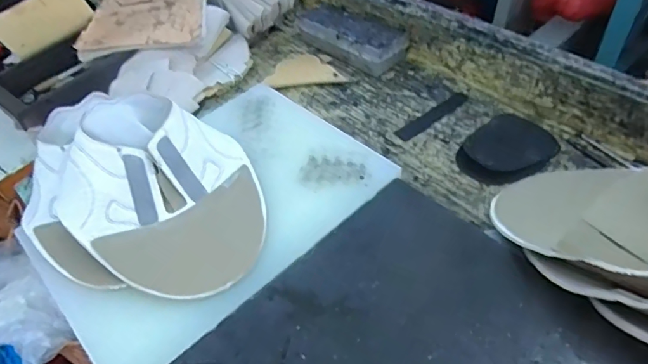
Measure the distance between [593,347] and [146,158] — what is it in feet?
1.45

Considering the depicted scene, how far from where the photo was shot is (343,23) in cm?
70.3

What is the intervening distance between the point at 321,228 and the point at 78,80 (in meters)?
0.44

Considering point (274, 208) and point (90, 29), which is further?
point (90, 29)

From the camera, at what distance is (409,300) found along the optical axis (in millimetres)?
399

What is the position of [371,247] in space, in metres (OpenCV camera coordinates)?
(0.046, 0.062, 0.439)

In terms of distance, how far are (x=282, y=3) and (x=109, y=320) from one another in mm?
531

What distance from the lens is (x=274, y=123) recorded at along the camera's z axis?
592mm

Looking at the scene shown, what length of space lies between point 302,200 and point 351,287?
4.73 inches

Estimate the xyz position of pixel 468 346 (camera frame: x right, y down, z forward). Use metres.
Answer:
(0.115, 0.131, 0.367)

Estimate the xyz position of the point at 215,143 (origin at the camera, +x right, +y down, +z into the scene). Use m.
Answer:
(-0.123, -0.043, 0.522)

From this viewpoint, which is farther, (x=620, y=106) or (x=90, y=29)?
(x=90, y=29)

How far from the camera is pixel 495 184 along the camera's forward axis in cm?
51.9

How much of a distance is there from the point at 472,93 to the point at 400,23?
152 millimetres

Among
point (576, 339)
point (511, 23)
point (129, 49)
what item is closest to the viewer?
point (576, 339)

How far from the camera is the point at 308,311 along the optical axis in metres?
0.40

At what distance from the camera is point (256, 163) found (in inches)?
21.10

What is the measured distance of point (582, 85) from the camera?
52.4 centimetres

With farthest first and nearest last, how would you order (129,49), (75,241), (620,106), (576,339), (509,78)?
(129,49)
(509,78)
(620,106)
(75,241)
(576,339)

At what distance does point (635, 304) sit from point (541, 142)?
25.4 cm

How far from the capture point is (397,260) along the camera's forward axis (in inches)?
16.82

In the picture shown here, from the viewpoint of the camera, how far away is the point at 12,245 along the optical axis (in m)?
0.58

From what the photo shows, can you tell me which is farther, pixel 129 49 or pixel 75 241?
pixel 129 49
